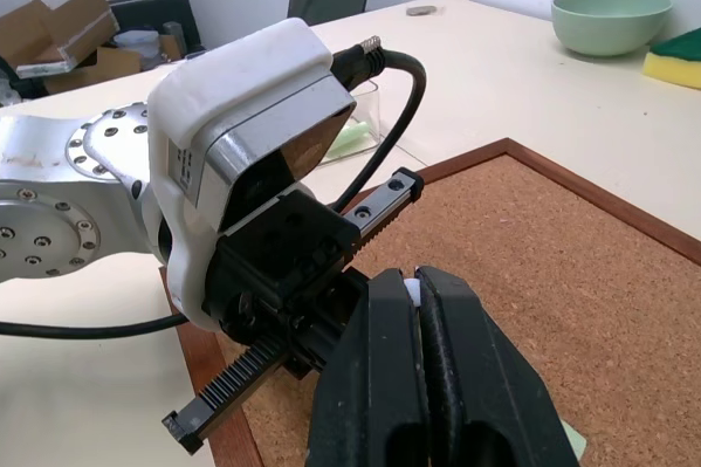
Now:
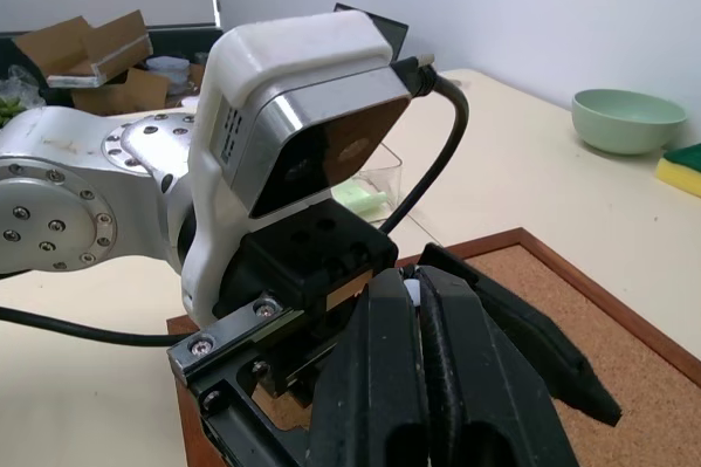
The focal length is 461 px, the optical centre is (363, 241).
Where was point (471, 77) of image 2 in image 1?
[445, 2]
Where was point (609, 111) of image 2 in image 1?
[590, 14]
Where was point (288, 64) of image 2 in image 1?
moved
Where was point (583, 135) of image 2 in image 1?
[566, 42]
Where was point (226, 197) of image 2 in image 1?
moved
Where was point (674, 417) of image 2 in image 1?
[670, 292]
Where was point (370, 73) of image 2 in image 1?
moved
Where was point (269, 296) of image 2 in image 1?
moved
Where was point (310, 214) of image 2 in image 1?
moved
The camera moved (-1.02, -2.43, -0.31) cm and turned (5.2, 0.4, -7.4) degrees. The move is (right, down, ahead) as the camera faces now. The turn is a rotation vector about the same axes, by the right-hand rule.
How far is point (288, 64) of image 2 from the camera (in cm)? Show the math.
Same point in image 1: it moved, so can't triangulate
Depth ≈ 9.7 cm
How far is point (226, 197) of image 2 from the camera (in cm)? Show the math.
Same point in image 1: it moved, so can't triangulate
Depth ≈ 12.7 cm
